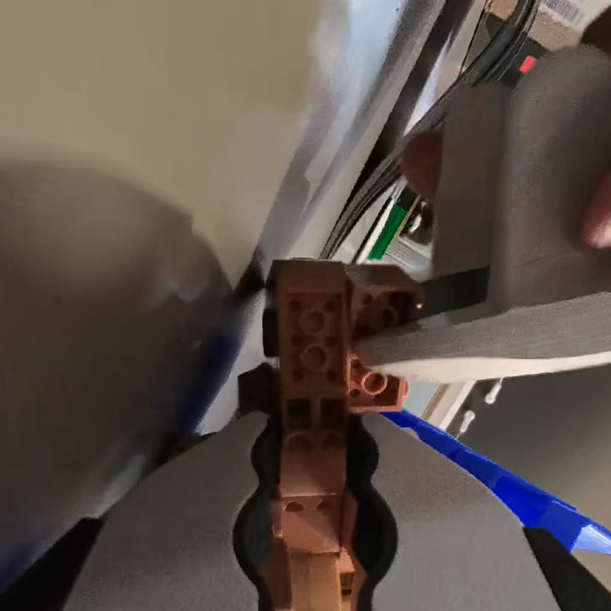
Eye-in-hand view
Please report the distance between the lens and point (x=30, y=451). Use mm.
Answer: It's roughly 71 mm from the lens.
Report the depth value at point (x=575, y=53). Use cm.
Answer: Depth: 12.9 cm.
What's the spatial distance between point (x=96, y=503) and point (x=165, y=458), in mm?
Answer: approx 43 mm
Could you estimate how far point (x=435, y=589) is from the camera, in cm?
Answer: About 7.5 cm.
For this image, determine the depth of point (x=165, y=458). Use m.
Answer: Roughly 0.154 m from the viewpoint.
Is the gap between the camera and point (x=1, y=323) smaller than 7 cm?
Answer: yes
